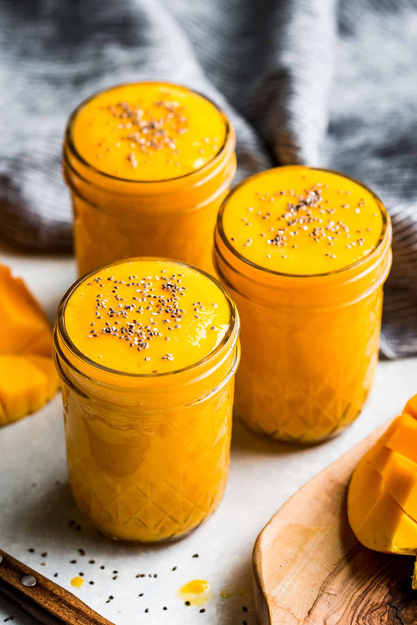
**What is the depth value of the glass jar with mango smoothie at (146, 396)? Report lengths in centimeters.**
48.6 cm

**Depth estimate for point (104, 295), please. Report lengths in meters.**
0.516 m

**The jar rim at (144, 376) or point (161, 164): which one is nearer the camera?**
the jar rim at (144, 376)

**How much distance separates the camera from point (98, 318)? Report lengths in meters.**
0.506 m

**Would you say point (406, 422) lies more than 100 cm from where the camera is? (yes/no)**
no

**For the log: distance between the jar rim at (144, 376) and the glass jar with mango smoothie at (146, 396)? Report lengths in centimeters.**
0.8 cm

